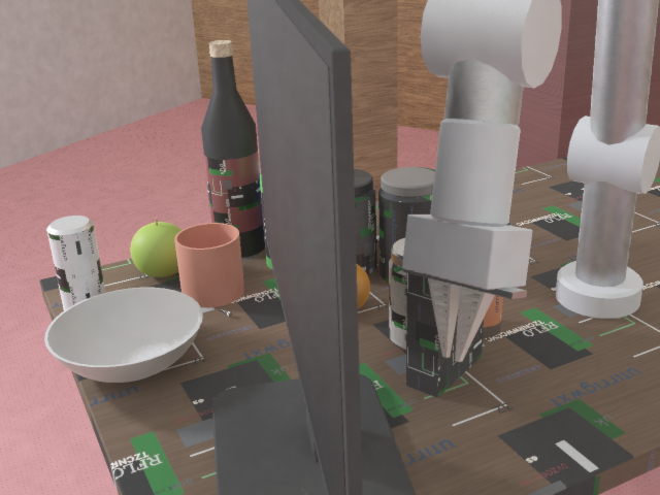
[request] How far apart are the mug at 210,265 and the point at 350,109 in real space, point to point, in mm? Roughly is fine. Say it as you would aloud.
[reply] Six hundred sixty-eight millimetres.
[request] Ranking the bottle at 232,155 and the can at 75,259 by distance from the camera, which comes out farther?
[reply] The bottle.
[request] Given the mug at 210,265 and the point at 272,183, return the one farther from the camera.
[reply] The mug at 210,265.
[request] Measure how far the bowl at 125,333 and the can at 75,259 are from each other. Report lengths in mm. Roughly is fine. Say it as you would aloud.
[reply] One hundred six millimetres.
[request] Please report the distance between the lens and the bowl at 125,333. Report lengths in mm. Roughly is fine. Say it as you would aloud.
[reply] Nine hundred forty-five millimetres.
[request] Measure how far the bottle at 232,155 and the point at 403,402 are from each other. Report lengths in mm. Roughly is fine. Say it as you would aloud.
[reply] Four hundred forty millimetres.
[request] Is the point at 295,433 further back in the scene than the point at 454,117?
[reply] Yes.
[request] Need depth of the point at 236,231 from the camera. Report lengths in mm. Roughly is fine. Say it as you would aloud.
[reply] One thousand twenty-two millimetres.
